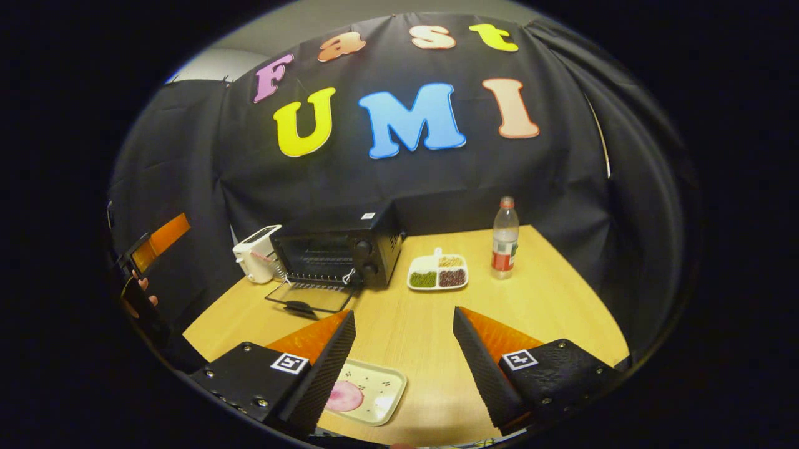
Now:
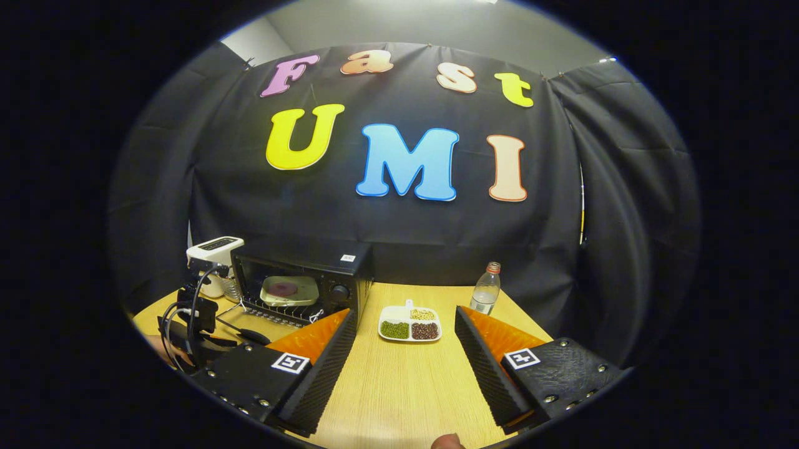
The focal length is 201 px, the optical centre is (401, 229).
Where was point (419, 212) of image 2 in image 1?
[434, 163]
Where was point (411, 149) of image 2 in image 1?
[409, 108]
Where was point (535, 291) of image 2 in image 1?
[570, 229]
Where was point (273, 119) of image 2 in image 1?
[274, 117]
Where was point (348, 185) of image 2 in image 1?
[361, 153]
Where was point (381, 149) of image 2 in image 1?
[381, 115]
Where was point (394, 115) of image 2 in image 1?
[383, 83]
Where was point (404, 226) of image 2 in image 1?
[423, 179]
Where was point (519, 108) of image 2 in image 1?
[505, 53]
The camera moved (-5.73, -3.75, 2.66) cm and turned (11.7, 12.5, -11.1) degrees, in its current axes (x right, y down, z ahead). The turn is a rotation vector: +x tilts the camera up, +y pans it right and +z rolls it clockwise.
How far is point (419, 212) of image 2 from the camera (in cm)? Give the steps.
In image 1: (434, 163)
Lens distortion: too large to triangulate
Depth ≈ 63.4 cm
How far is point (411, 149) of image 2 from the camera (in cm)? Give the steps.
In image 1: (409, 108)
Lens distortion: too large to triangulate
Depth ≈ 60.5 cm
